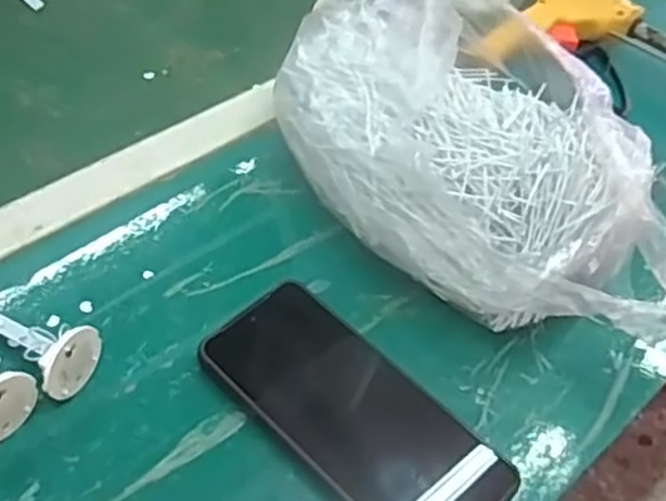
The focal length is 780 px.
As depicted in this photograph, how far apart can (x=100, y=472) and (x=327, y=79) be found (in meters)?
0.272

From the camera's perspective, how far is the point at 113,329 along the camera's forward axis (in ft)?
1.399

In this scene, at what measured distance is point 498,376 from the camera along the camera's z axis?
45.7 cm

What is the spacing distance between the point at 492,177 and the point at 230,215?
168 mm

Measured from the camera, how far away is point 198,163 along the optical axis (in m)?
0.536

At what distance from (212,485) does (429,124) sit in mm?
236

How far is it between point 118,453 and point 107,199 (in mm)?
181

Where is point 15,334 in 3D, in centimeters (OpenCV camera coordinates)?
(-17.2, 4.5, 40.8)

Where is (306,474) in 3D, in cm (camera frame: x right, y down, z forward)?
(-1.5, 11.1, 39.8)

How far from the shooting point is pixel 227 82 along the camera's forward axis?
0.616 meters

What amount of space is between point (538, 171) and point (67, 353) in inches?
10.65

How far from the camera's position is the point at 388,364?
0.443 m

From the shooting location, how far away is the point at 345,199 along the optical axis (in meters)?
0.484

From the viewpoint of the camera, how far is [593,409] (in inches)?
17.76

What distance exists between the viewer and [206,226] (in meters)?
0.496

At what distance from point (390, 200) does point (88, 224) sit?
18.9cm

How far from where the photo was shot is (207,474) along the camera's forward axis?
39.0 cm

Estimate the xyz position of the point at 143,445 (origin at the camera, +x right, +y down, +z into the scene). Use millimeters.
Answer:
(-97, 98, 392)
